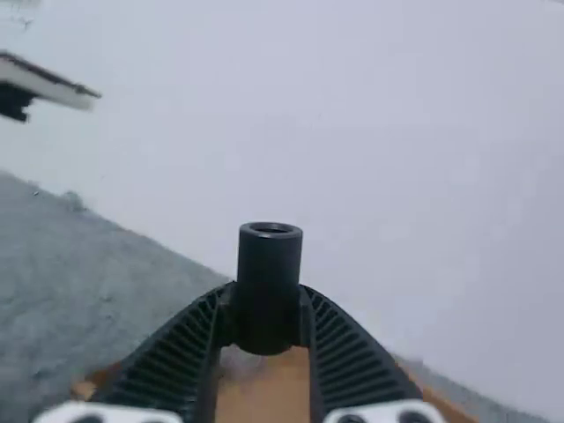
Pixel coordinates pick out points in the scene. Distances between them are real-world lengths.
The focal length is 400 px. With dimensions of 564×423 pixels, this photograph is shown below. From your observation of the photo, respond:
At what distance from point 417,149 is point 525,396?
0.796 feet

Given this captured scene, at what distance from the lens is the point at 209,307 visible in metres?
0.112

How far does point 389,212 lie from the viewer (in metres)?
0.378

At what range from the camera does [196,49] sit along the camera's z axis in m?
0.419

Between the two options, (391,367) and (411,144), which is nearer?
(391,367)

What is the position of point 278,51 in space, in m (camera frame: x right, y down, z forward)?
(-0.012, -0.159, 0.394)

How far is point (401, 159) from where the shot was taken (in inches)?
14.61

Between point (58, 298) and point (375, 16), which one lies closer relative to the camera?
point (58, 298)

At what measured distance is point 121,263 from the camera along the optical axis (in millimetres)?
391

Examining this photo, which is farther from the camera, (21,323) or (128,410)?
(21,323)

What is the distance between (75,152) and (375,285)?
14.89 inches

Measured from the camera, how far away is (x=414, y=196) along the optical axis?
1.215ft

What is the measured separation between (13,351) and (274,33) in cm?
33.6

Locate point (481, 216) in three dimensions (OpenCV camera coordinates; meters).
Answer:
(0.170, 0.004, 0.354)

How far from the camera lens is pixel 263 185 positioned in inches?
16.21

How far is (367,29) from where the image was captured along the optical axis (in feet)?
1.199

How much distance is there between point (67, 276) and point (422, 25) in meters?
0.372
